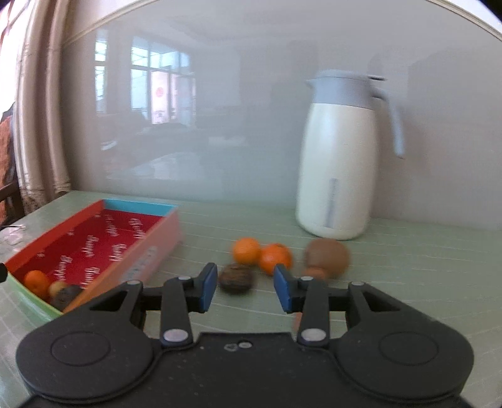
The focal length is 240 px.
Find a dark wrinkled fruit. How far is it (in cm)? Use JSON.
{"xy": [236, 278], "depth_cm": 25.3}
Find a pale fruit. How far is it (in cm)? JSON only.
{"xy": [57, 288], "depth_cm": 20.1}
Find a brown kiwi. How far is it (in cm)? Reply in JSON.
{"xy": [328, 254], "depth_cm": 26.4}
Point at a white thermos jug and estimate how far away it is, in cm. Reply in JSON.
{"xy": [340, 157], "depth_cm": 31.3}
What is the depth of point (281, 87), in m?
0.410
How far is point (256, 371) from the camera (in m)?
0.045
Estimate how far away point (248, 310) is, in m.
0.236
